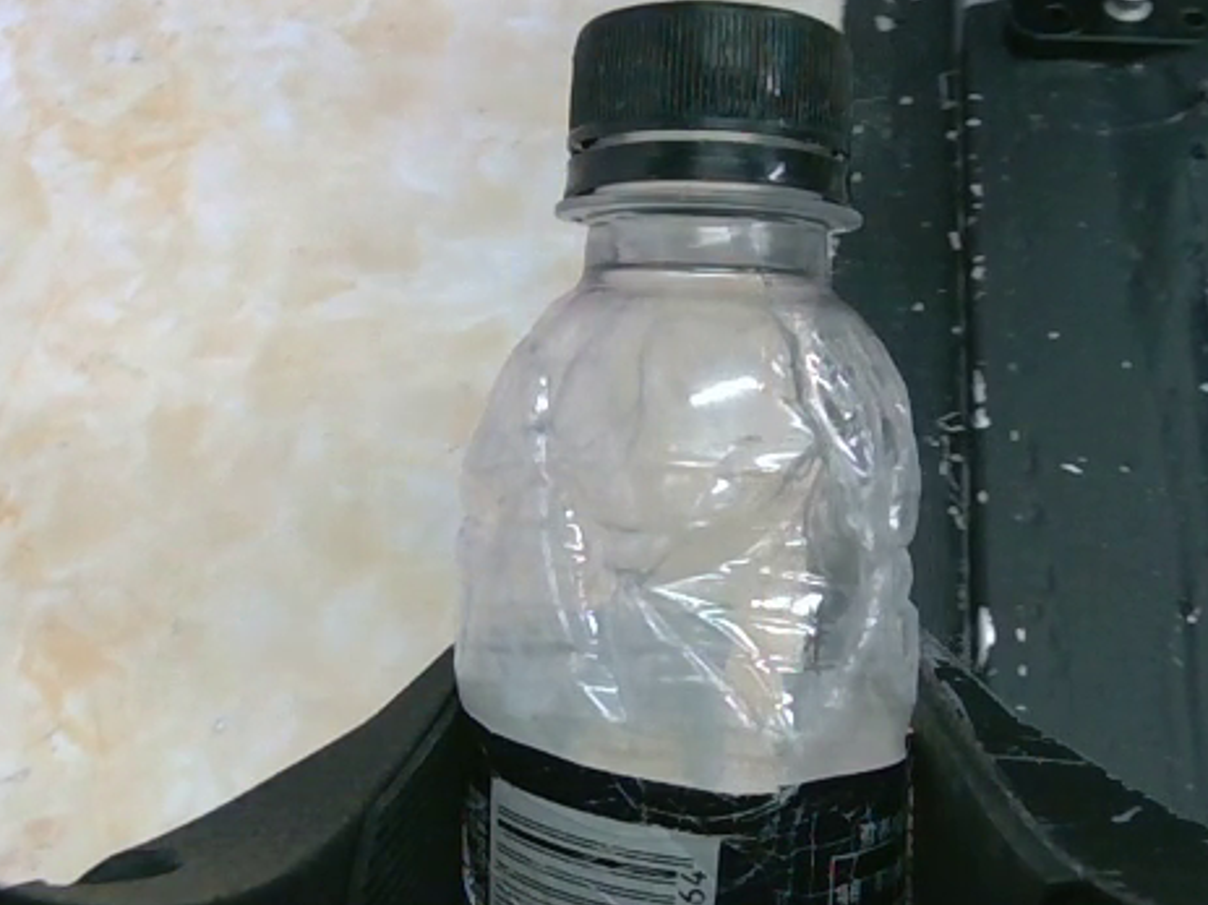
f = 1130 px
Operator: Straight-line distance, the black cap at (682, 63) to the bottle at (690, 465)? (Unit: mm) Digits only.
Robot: 38
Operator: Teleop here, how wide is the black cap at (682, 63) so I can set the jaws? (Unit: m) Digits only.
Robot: 0.017
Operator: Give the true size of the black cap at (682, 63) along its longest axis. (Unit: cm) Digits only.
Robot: 2.8
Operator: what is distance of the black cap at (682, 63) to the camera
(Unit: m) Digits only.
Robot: 0.106
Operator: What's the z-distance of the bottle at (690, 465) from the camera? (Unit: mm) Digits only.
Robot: 103
